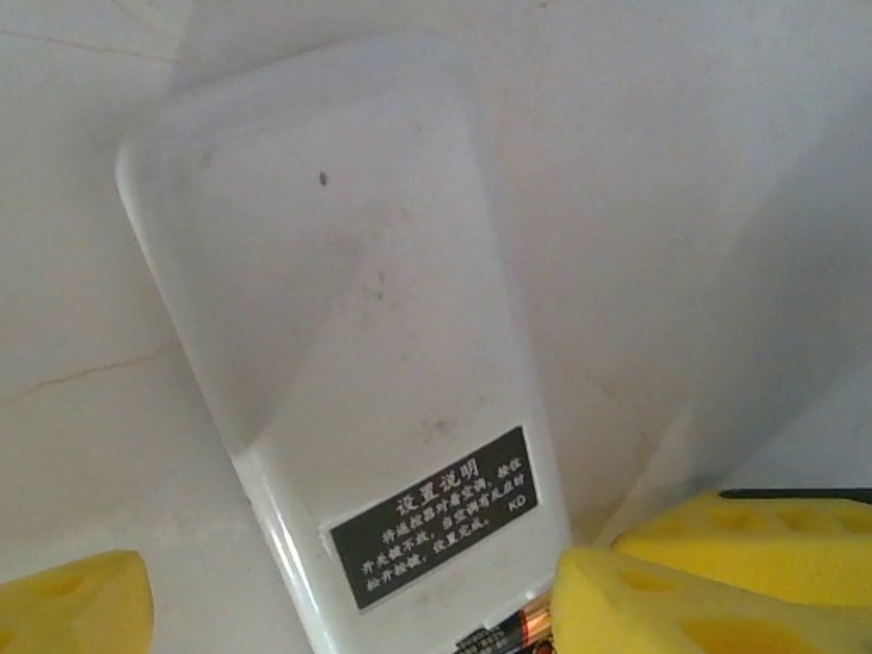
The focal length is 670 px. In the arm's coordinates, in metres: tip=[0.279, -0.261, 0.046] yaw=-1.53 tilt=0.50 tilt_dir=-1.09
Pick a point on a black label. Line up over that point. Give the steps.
Black label: pixel (397, 540)
Where the gripper would land: (322, 549)
Gap right in the picture ≈ 0.013 m
Gap up in the picture ≈ -0.003 m
Picture right, in the arm's axes = (cos(yaw), sin(yaw)) = (cos(-1.53), sin(-1.53)) = (0.041, -0.999)
Picture up, in the arm's axes = (-sin(yaw), cos(yaw)) = (0.999, 0.041)
Move = gap right · picture right + gap up · picture up = 0.013 · (0.041, -0.999) + (-0.003) · (0.999, 0.041) = (-0.002, -0.013) m
Goal = tip + move = (0.279, -0.261) + (-0.002, -0.013) = (0.277, -0.274) m
Length of the move = √((-0.002)² + (-0.013)²) = 0.013 m
Lined up to begin with (within 0.02 m)? 0.013 < 0.02, so yes
